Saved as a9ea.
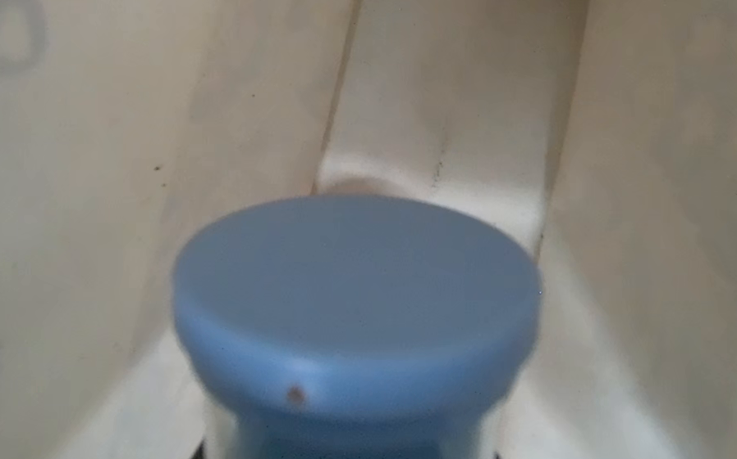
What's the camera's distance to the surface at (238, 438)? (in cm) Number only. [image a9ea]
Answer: 6.3
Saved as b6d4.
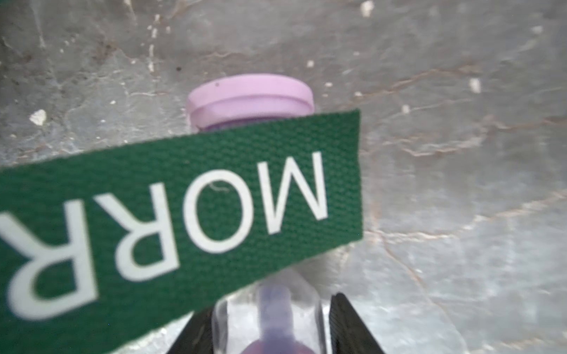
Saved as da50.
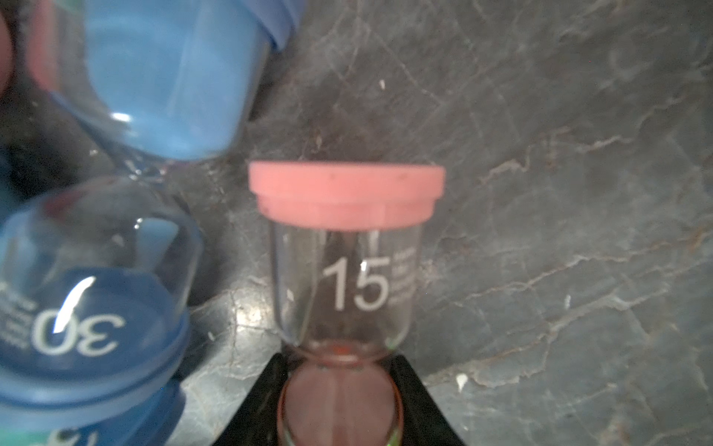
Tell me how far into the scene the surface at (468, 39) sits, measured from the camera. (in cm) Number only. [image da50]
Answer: 7.3
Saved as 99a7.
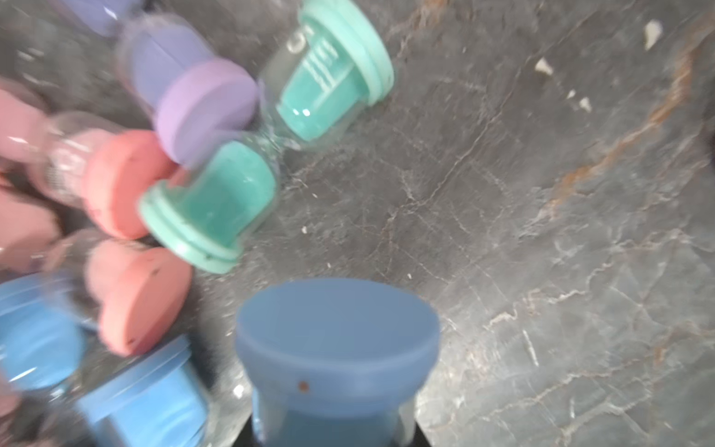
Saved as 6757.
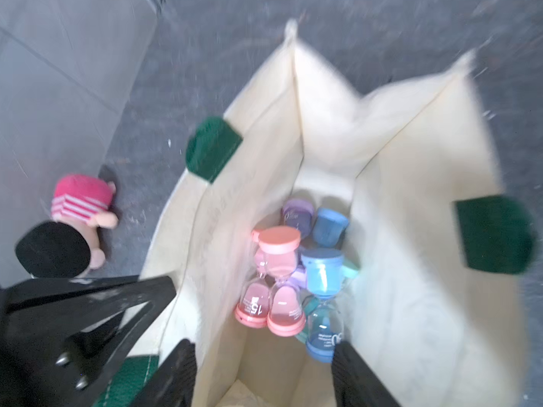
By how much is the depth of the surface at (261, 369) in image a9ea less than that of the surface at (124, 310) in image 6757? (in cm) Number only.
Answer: 9.0
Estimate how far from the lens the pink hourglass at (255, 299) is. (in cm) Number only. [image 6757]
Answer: 28.0
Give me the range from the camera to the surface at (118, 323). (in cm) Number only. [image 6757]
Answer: 14.4
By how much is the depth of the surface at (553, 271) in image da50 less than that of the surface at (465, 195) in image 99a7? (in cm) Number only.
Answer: 5.9
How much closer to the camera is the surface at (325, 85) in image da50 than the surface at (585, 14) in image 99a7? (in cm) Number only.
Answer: 7.4
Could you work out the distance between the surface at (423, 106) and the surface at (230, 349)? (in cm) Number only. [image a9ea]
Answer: 14.4
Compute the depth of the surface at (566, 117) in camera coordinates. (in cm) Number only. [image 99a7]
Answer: 15.0
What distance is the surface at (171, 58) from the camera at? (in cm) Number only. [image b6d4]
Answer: 10.3
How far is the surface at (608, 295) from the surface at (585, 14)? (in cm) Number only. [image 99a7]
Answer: 11.9
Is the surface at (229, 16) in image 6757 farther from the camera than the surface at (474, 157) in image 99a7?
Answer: yep
